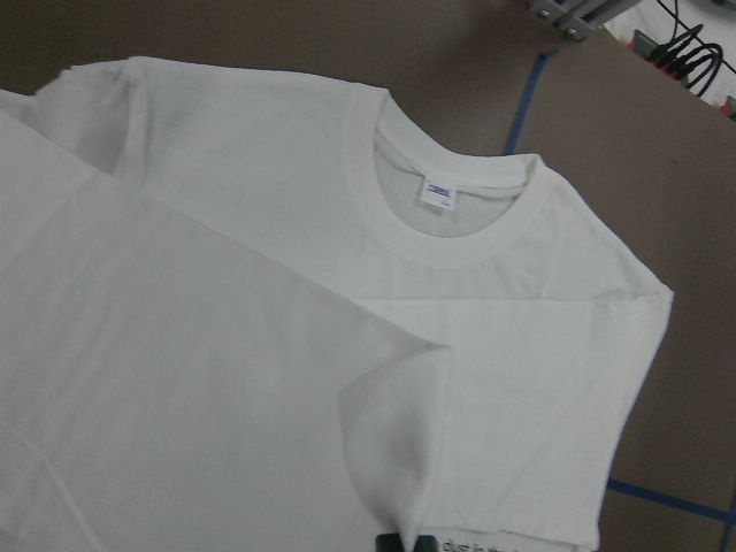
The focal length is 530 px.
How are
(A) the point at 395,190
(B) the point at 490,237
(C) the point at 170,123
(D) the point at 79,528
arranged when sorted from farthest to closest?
(B) the point at 490,237 > (A) the point at 395,190 > (C) the point at 170,123 > (D) the point at 79,528

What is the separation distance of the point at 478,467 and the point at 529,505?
0.205 ft

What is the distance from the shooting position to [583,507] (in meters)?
0.479

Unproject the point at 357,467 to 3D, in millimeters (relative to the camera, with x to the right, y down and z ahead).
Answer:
(-4, 67, 190)

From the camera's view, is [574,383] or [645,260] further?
[645,260]

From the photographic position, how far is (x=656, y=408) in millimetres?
517

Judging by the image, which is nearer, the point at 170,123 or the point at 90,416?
the point at 90,416

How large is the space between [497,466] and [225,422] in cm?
24.2

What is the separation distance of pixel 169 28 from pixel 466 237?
0.880ft

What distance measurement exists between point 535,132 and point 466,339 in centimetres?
19.4

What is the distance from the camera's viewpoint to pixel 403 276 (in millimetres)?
422

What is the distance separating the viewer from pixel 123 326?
0.319 meters

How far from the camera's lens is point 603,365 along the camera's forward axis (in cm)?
49.4

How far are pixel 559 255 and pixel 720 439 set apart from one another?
0.278 metres

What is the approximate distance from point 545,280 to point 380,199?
0.557 ft

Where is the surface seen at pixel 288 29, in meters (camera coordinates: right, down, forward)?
(-0.059, -0.184, 0.394)

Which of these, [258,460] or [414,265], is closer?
[258,460]

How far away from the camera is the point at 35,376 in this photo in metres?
0.305

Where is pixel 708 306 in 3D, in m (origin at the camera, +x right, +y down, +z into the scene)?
(0.349, 0.028, 0.548)

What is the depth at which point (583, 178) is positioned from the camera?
49.1cm

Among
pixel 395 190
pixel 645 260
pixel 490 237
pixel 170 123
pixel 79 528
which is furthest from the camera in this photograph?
pixel 645 260

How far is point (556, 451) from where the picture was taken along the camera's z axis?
1.535ft

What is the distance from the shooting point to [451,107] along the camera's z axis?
0.443 metres
